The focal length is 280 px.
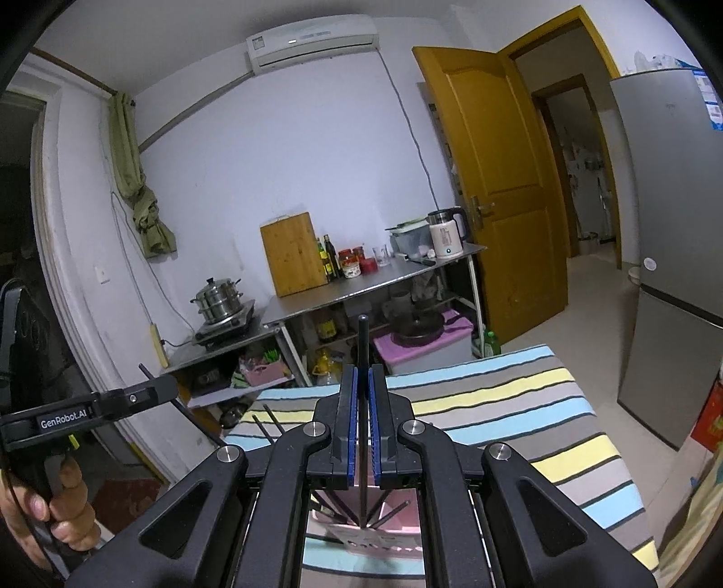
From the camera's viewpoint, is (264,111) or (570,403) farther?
(264,111)

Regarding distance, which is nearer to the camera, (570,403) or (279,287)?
(570,403)

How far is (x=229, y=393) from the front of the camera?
4.303 ft

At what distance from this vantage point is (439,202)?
1700 mm

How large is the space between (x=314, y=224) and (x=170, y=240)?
36.61 inches

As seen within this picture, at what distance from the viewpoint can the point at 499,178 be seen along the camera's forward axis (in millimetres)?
1366

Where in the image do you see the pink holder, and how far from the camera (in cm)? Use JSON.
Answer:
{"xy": [389, 529], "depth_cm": 19.7}

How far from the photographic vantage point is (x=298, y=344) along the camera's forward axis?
1508 mm

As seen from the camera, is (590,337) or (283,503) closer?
(283,503)

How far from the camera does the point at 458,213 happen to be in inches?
50.66

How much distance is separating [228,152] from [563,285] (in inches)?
99.07

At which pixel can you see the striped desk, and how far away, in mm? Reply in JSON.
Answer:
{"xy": [520, 407], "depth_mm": 396}

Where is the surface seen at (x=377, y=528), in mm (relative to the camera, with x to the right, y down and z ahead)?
(17, 215, 201)

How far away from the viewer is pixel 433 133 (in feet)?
5.13

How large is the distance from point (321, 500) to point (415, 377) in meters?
0.40

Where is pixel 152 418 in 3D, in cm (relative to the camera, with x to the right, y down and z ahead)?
(-102.1, 56.6, 100.7)

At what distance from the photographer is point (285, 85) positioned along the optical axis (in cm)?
133.1

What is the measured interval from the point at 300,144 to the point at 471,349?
1601 mm

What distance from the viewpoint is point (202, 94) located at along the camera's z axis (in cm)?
120.4
